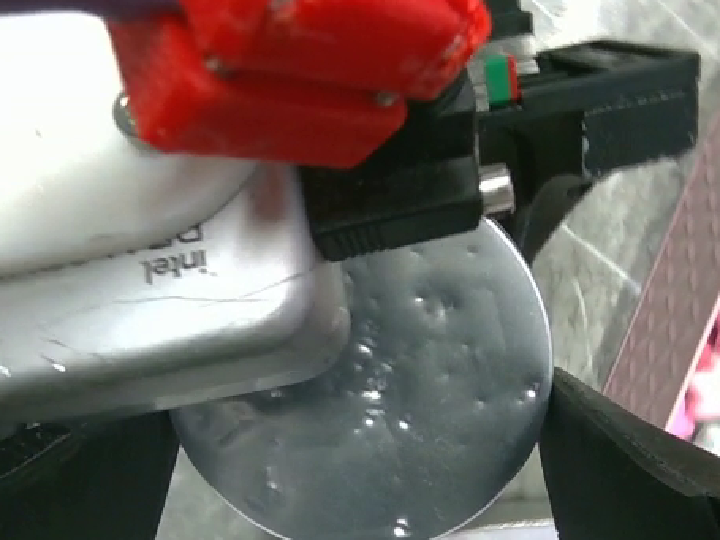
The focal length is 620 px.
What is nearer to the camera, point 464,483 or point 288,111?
point 288,111

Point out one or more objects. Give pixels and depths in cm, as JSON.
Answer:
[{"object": "round dented silver disc", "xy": [382, 406], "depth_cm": 12.9}]

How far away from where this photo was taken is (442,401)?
0.420 ft

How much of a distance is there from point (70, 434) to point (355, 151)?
7.6cm

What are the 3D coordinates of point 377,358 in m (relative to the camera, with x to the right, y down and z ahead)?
(0.004, 0.018, 0.129)

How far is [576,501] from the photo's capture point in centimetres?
11.2

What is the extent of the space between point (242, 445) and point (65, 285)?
0.282 ft

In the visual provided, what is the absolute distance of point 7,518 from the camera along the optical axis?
0.261ft

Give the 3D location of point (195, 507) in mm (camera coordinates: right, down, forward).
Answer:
(-65, 93, 241)

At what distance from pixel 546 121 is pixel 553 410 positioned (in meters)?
0.060

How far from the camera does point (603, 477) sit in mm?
98

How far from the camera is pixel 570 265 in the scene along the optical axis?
0.735ft

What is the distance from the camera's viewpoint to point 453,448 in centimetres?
12.8

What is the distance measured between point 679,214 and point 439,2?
20.4 centimetres

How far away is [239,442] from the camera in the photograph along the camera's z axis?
13.2 cm

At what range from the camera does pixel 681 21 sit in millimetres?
215

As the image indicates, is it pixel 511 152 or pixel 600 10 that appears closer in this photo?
pixel 511 152

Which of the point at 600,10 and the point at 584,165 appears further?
the point at 600,10
